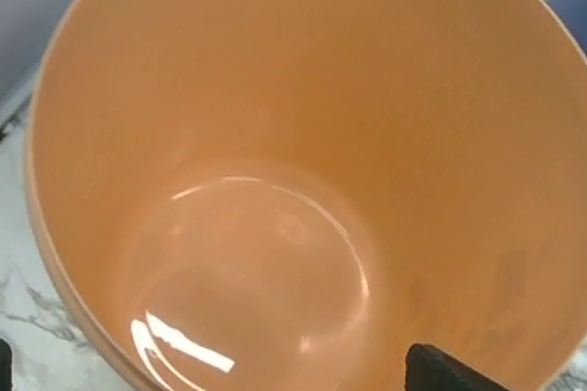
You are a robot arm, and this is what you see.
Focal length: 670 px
Lining my fingers up with the orange bucket at (x=335, y=165) takes a sideways move of 7.4 cm right.
The remaining forward travel before the fingers are even with the orange bucket at (x=335, y=165) is 27.4 cm.
